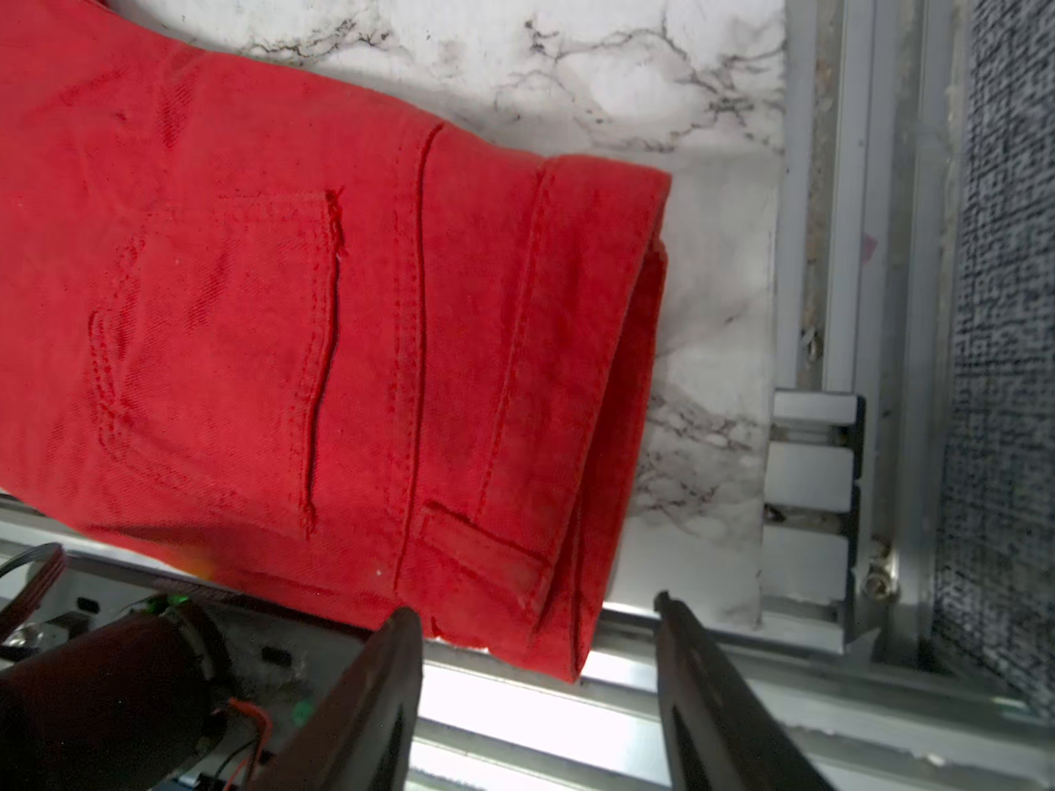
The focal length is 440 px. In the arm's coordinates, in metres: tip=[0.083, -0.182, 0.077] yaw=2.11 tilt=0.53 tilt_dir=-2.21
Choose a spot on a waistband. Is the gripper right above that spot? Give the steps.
Waistband: pixel (575, 382)
Spot straight below the gripper: (574, 549)
Gap right in the picture ~ 0.002 m
Gap up in the picture ~ 0.051 m
Picture right, in the arm's axes = (cos(yaw), sin(yaw)) = (cos(2.11), sin(2.11)) = (-0.513, 0.858)
Picture up, in the arm's axes = (-sin(yaw), cos(yaw)) = (-0.858, -0.513)
Move = gap right * picture right + gap up * picture up = 0.002 * (-0.513, 0.858) + 0.051 * (-0.858, -0.513) = (-0.045, -0.024) m
New position = tip + move = (0.083, -0.182) + (-0.045, -0.024) = (0.038, -0.206) m
Length of the move = sqrt((-0.045)**2 + (-0.024)**2) = 0.051 m
Lined up (within 0.02 m)? 0.051 >= 0.02, so no
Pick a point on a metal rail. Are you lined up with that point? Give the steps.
Metal rail: pixel (536, 727)
Spot straight below the gripper: (574, 549)
Gap right in the picture ~ -0.017 m
Gap up in the picture ~ -0.071 m
Picture right, in the arm's axes = (cos(yaw), sin(yaw)) = (cos(2.11), sin(2.11)) = (-0.513, 0.858)
Picture up, in the arm's axes = (-sin(yaw), cos(yaw)) = (-0.858, -0.513)
Move = gap right * picture right + gap up * picture up = -0.017 * (-0.513, 0.858) + (-0.071) * (-0.858, -0.513) = (0.070, 0.022) m
New position = tip + move = (0.083, -0.182) + (0.070, 0.022) = (0.153, -0.160) m
Length of the move = sqrt(0.070**2 + 0.022**2) = 0.073 m
Lined up (within 0.02 m)? 0.073 >= 0.02, so no
